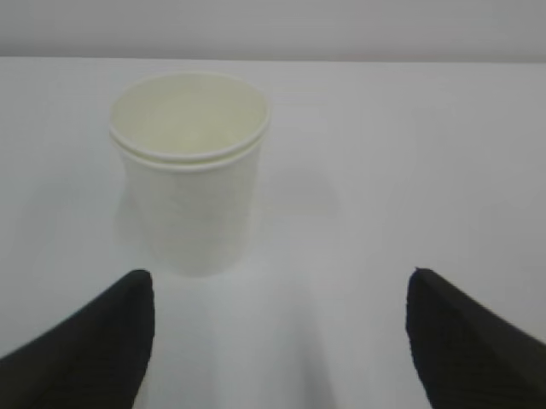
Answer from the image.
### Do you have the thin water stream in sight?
No.

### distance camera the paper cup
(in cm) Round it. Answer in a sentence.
The paper cup has a depth from the camera of 17 centimeters.

